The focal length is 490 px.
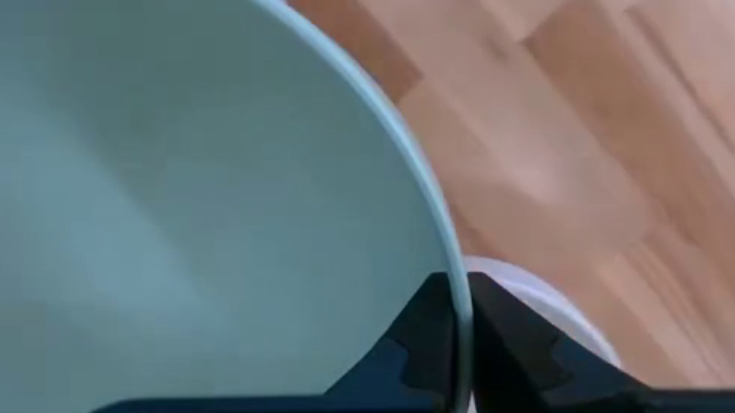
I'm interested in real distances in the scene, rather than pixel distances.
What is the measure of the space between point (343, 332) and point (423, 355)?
2.42 inches

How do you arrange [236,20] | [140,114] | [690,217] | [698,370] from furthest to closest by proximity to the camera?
1. [698,370]
2. [690,217]
3. [140,114]
4. [236,20]

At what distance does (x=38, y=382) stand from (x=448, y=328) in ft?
0.420

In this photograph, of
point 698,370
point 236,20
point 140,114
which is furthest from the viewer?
point 698,370

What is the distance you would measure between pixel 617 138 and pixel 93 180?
0.221m

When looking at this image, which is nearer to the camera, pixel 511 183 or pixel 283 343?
pixel 283 343

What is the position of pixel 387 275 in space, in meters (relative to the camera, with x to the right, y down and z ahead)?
(0.005, 0.017, 0.117)

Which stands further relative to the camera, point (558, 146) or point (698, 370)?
point (698, 370)

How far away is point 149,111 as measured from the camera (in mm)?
122

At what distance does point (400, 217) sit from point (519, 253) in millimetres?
172

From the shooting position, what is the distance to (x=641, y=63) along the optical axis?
22.0 centimetres

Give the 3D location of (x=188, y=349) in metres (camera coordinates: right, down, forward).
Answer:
(-0.050, 0.040, 0.143)

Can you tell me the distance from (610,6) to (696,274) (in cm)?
14.7

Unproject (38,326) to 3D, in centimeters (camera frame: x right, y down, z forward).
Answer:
(-9.0, 3.3, 14.3)

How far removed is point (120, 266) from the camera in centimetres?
14.0

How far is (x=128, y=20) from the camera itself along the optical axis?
0.110 metres

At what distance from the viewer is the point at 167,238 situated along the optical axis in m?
0.137

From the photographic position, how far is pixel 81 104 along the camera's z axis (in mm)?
125

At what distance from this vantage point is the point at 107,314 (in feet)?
0.470

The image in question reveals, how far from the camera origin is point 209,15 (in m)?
0.104

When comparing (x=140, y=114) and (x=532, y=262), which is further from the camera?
(x=532, y=262)

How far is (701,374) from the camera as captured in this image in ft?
0.863
